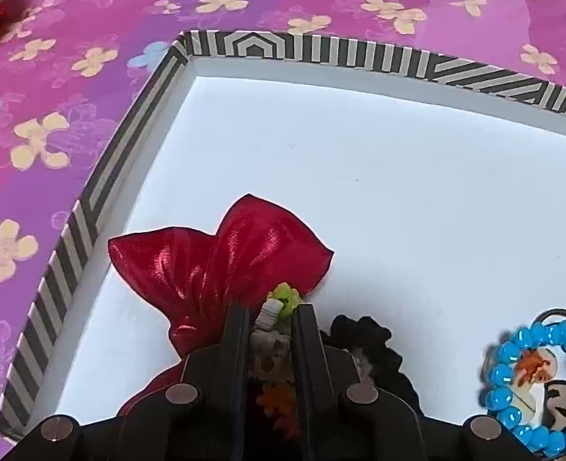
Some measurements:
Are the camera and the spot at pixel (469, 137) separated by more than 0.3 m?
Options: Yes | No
No
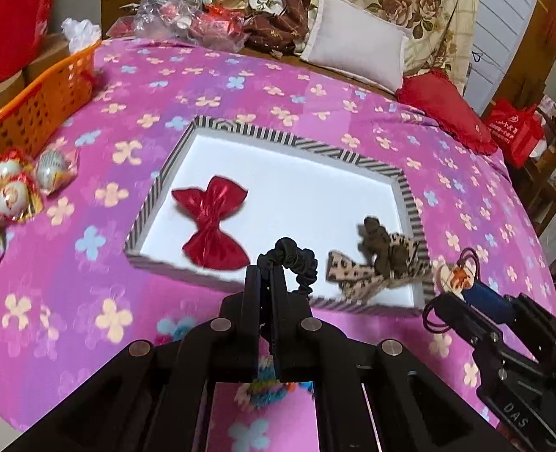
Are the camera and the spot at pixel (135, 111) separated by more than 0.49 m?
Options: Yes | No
No
